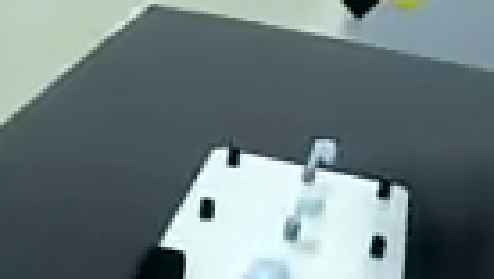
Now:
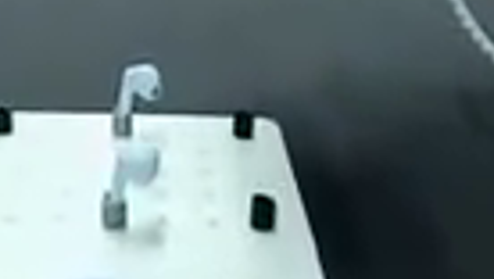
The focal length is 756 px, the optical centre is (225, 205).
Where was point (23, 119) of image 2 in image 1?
[246, 158]
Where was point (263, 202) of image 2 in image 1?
[379, 240]
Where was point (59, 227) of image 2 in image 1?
[258, 230]
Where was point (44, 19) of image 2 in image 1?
[269, 77]
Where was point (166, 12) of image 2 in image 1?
[362, 88]
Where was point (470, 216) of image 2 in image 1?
out of view
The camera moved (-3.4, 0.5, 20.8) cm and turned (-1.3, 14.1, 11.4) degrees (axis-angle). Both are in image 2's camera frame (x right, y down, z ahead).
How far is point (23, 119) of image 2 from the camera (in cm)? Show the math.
Same point in image 1: (246, 158)
Lens distortion: too large to triangulate
Depth: about 40.2 cm
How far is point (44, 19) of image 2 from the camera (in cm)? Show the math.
Same point in image 1: (269, 77)
Lens distortion: too large to triangulate
Depth: about 56.9 cm
